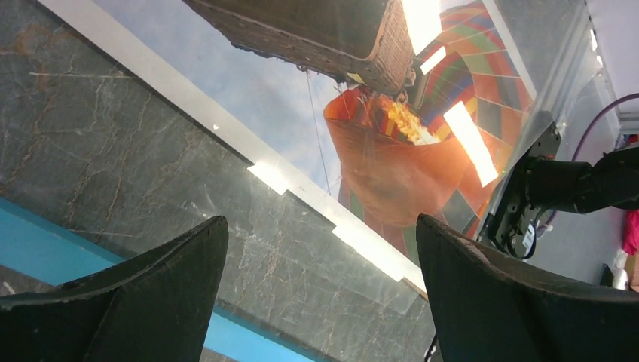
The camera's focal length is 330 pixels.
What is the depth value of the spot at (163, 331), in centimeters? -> 8.8 cm
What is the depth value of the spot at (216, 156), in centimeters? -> 20.3 cm
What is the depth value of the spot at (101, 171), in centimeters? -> 17.0 cm
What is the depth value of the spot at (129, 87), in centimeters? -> 17.4 cm
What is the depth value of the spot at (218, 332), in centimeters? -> 19.5 cm
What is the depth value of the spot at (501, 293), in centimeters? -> 7.7 cm
